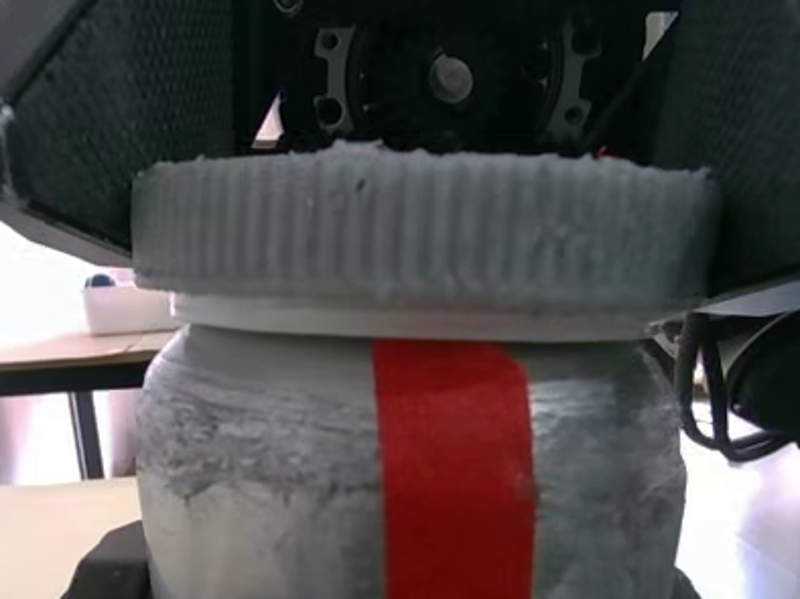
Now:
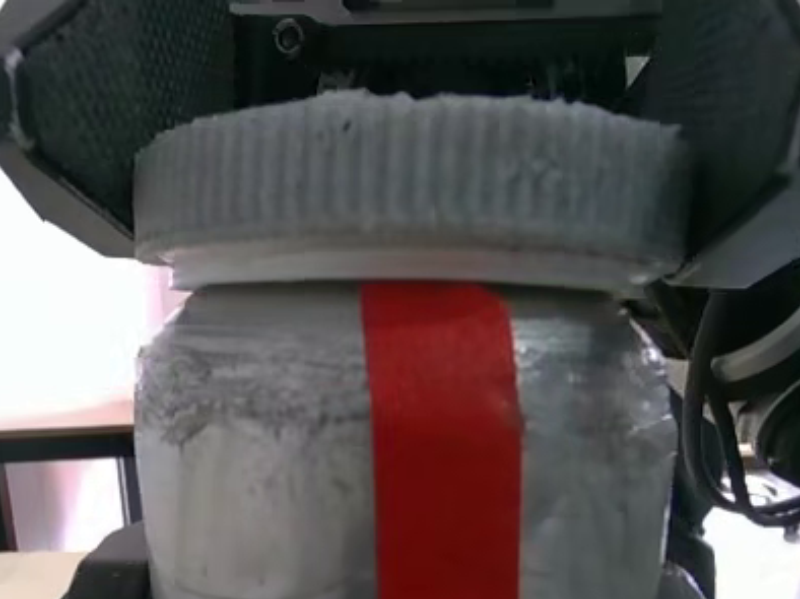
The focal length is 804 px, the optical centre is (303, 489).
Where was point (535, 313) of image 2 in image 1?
moved
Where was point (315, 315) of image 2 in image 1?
moved
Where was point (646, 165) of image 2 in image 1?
on the gripper
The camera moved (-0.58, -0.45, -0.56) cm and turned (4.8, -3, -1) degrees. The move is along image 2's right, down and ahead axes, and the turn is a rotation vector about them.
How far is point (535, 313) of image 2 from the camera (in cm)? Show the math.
Match in image 1: it moved, so can't triangulate
Estimated depth ≈ 6.1 cm
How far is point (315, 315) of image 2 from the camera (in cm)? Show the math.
Match in image 1: it moved, so can't triangulate
Estimated depth ≈ 6.0 cm
